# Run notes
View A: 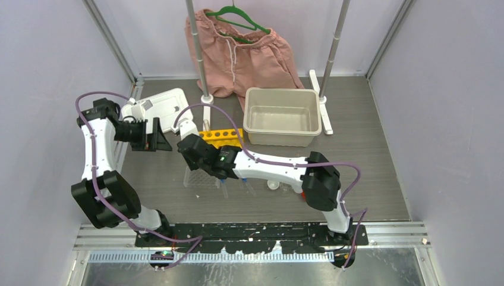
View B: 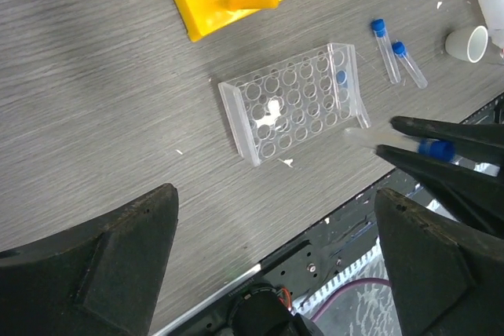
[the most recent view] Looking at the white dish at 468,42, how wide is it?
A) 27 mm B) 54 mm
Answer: B) 54 mm
